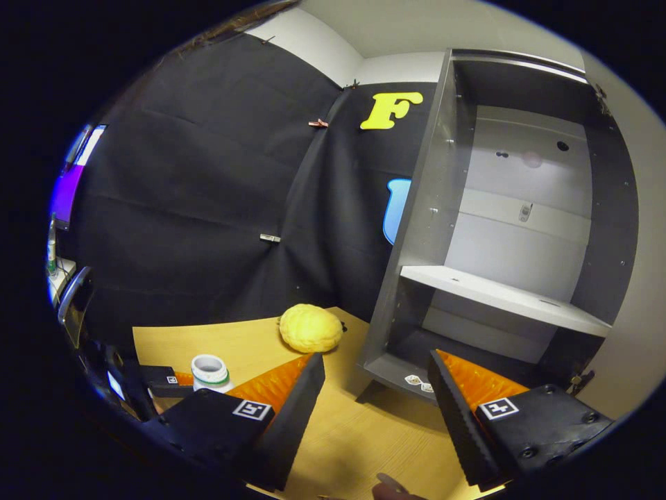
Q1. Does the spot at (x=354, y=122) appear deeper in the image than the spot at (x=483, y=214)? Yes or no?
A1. Yes

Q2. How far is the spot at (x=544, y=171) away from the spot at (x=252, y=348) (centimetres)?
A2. 88.7 cm

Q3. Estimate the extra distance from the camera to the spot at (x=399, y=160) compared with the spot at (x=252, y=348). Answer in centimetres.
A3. 29.5 cm

